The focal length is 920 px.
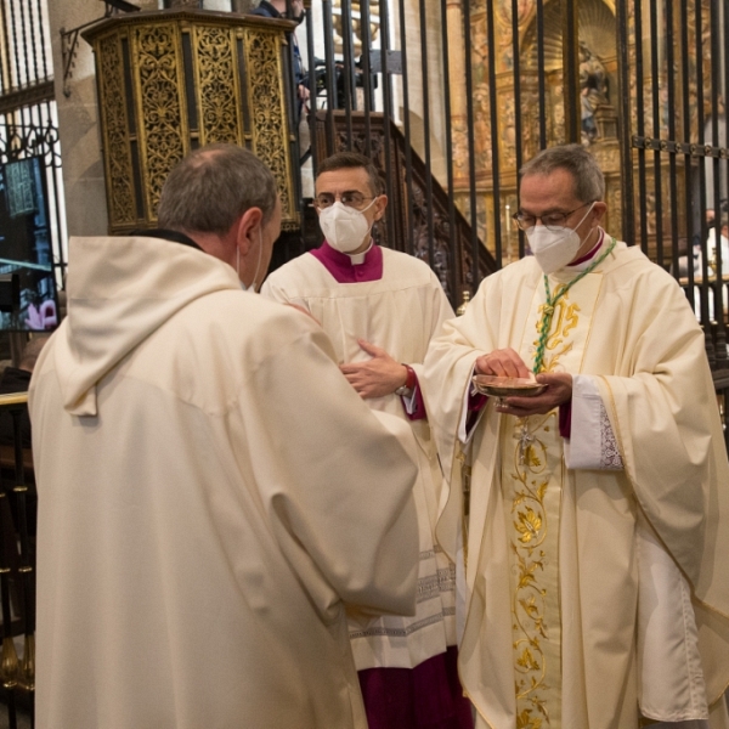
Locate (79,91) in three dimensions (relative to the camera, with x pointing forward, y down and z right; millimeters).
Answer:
(5648, -1667, -1742)

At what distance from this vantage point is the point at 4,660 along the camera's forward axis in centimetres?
326

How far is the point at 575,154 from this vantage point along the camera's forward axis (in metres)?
2.88

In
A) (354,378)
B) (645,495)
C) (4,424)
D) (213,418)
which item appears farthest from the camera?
(4,424)

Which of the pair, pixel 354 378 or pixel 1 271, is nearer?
pixel 354 378

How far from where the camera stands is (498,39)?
488 inches

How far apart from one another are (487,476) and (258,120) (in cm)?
252

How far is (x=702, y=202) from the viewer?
473cm

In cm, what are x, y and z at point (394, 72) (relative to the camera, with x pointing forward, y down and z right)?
(632, -200, 20)

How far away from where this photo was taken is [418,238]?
652 cm

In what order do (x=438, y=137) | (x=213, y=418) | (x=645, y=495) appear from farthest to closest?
1. (x=438, y=137)
2. (x=645, y=495)
3. (x=213, y=418)

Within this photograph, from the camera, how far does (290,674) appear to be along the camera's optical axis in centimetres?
177

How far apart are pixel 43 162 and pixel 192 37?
221 cm

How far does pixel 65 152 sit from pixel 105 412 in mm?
4419

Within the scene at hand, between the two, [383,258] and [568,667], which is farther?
[383,258]

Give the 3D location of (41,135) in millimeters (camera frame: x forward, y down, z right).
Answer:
(8430, -2089, -2943)

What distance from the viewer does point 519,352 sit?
3094 millimetres

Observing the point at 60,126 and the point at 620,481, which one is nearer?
the point at 620,481

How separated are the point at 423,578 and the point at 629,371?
103 cm

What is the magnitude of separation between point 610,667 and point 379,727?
0.81 meters

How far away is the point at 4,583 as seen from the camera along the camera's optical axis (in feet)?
10.3

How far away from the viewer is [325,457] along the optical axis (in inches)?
67.7

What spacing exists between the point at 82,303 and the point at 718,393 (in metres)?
3.74
